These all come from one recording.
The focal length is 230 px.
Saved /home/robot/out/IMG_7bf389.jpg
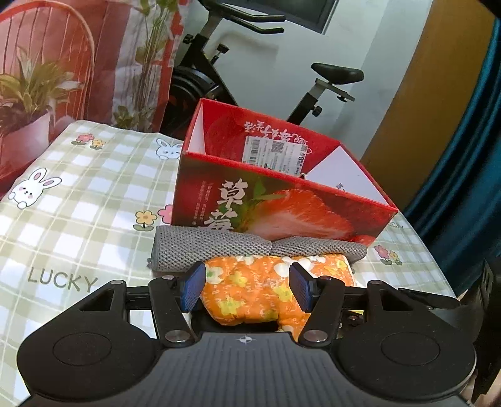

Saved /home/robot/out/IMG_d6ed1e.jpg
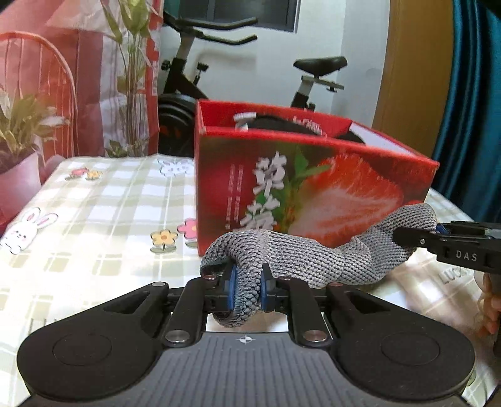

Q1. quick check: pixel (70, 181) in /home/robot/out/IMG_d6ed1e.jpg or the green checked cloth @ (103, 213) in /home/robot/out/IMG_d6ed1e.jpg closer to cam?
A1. the green checked cloth @ (103, 213) in /home/robot/out/IMG_d6ed1e.jpg

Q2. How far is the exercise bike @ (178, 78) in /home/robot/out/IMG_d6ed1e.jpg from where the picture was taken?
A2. approximately 92.3 centimeters

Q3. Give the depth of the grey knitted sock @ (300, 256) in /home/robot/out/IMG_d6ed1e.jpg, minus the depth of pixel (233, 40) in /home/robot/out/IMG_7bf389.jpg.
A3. -90.4 centimeters

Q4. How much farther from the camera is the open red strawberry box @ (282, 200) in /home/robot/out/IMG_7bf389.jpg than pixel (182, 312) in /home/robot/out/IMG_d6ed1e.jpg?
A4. 19.2 centimeters

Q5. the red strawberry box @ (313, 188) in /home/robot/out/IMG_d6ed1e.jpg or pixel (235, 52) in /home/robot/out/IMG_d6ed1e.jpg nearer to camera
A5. the red strawberry box @ (313, 188) in /home/robot/out/IMG_d6ed1e.jpg

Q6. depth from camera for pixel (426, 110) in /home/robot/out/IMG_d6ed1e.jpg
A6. approximately 63.6 centimeters

